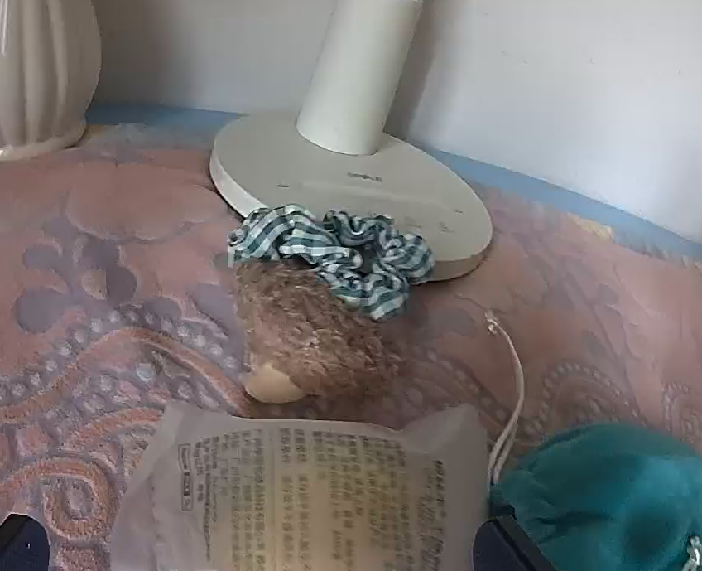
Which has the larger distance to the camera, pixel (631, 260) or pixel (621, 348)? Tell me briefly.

Pixel (631, 260), by depth.

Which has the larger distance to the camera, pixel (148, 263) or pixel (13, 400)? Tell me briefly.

Pixel (148, 263), by depth.

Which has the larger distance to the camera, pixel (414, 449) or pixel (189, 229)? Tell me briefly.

Pixel (189, 229), by depth.

